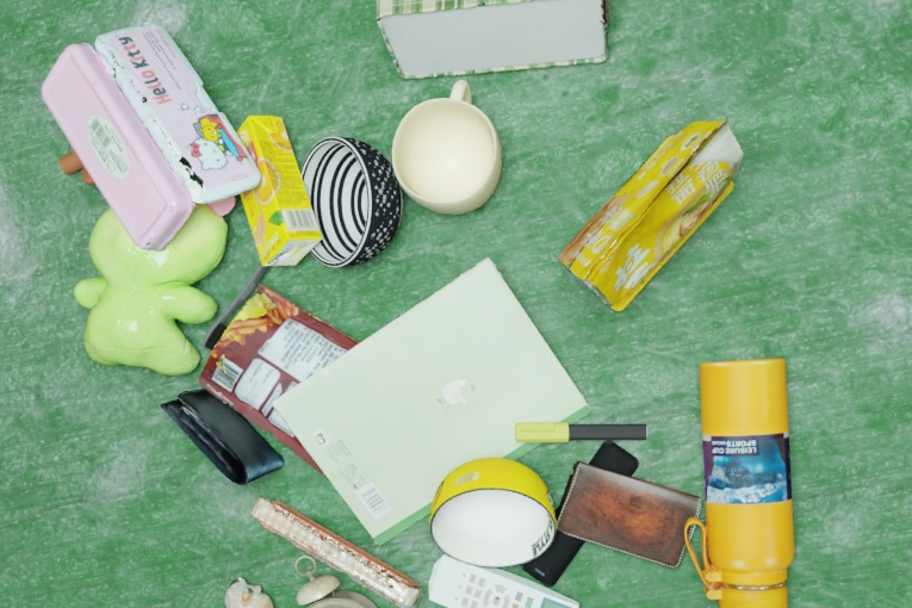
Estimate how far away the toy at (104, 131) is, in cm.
109.4
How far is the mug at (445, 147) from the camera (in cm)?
101.4
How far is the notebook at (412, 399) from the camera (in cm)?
104.7
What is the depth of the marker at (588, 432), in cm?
103.3
